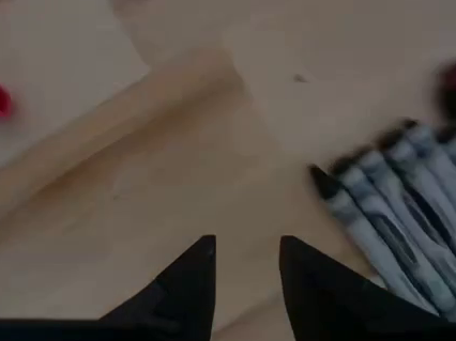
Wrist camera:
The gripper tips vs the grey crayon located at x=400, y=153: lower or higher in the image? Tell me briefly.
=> The gripper tips are lower in the image.
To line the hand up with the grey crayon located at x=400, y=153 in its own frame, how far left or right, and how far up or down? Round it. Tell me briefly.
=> It's 0.05 meters right and 0.03 meters up.
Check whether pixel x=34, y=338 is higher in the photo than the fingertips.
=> No.
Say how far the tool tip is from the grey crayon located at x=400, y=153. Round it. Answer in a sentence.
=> Right now, the grey crayon located at x=400, y=153 is 0.06 meters from the gripper tips.
